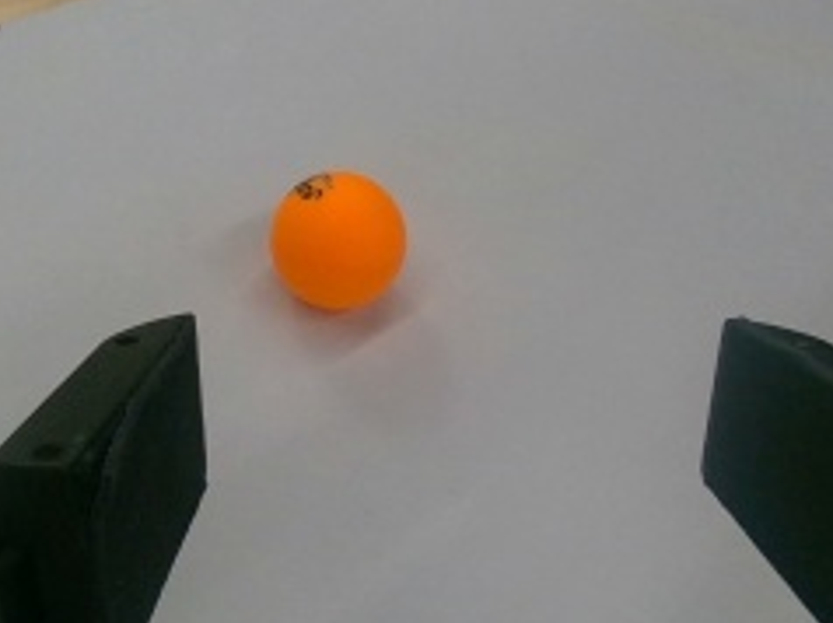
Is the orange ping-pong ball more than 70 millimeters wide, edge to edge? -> No
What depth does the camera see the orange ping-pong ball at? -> 211 millimeters
